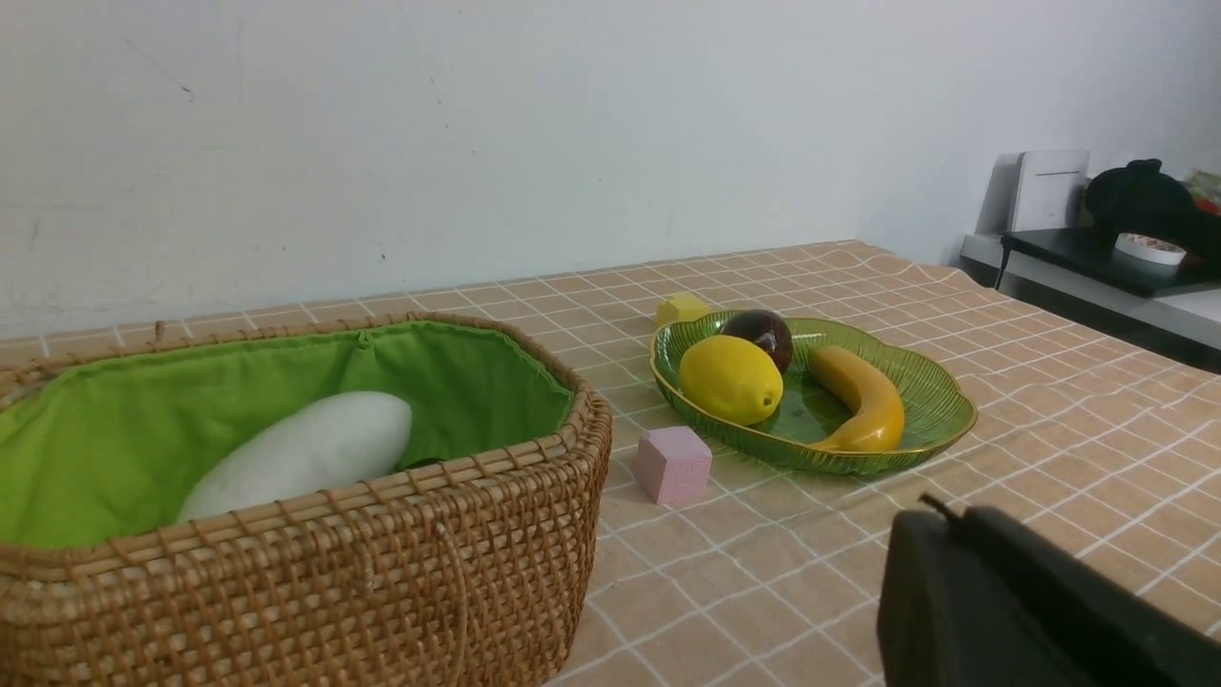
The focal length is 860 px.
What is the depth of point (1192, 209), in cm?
134.7
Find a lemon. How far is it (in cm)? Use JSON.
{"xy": [731, 380], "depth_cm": 62.0}
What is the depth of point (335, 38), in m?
0.726
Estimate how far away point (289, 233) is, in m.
0.772
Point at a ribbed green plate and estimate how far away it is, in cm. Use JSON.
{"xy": [942, 413], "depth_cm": 64.4}
